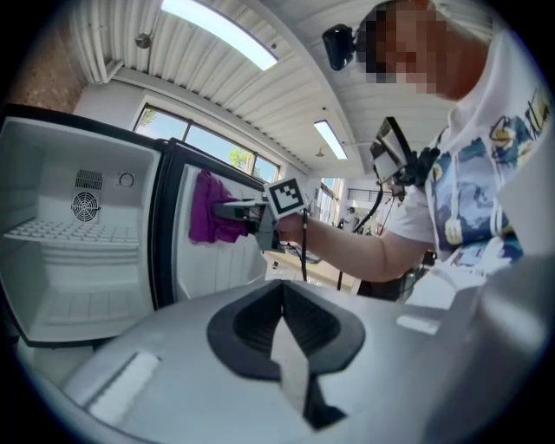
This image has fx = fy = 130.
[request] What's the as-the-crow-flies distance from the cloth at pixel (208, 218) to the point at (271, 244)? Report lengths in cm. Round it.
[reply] ~14 cm
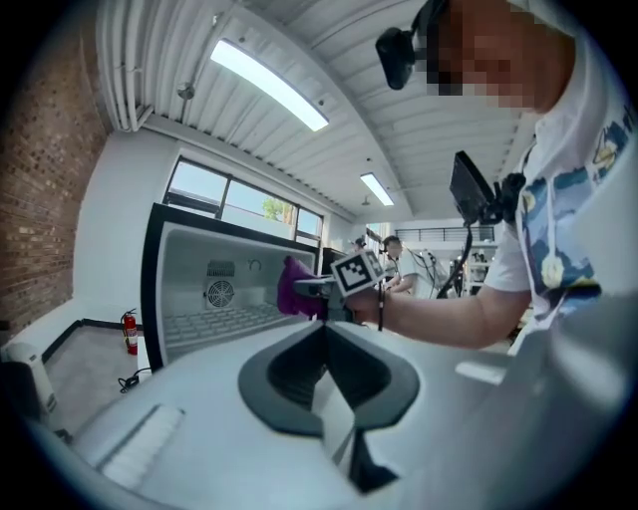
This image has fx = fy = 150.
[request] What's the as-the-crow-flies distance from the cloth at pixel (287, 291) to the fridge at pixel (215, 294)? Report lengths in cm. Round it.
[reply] ~20 cm
